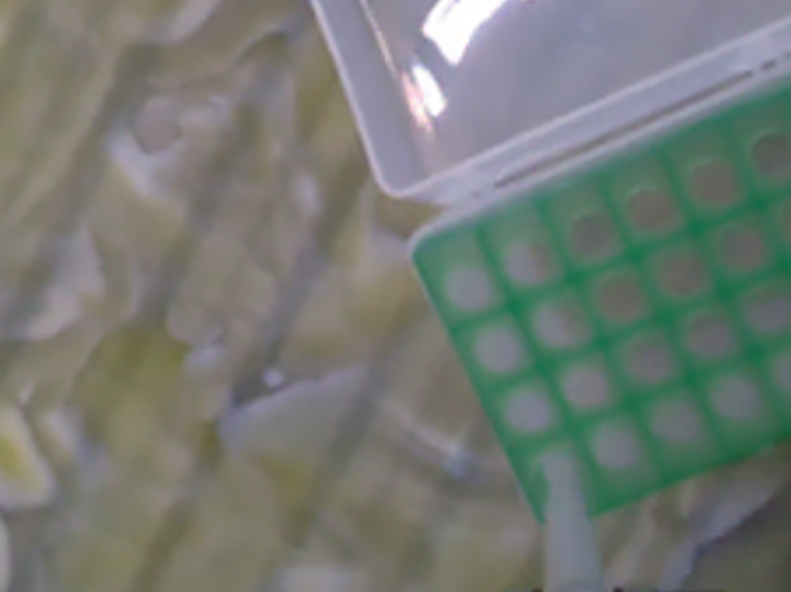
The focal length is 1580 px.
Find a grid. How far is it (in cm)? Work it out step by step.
Location: (701, 299)
Endpoints: (630, 144), (762, 445)
Size in the image = √((762 - 630)² + (445 - 144)²) = 329 px
Actual size ≈ 8.4 cm
Depth = focal length · actual size / size in the image = 1580 · 8.4 / 329 = 40.3 cm
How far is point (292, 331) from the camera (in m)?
0.547
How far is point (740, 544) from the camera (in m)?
0.550
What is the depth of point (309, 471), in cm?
55.5
